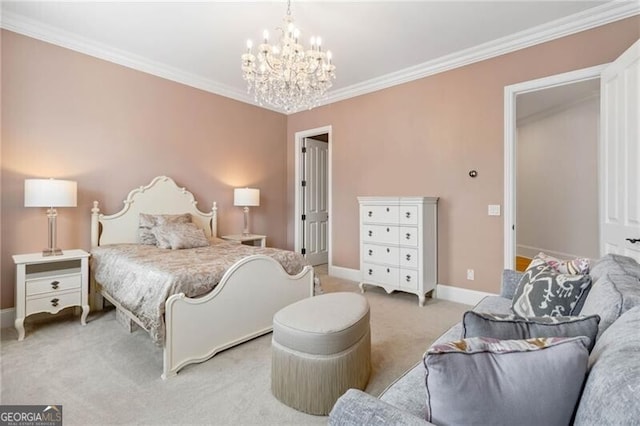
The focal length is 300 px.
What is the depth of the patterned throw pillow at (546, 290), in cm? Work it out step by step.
Edges: (515, 289), (587, 289)
Actual span ≈ 34.9 cm
Apparent span = 587 − 515 = 72 px
Depth = focal length × actual span ÷ apparent span = 300 × 34.9 ÷ 72 = 145.4 cm
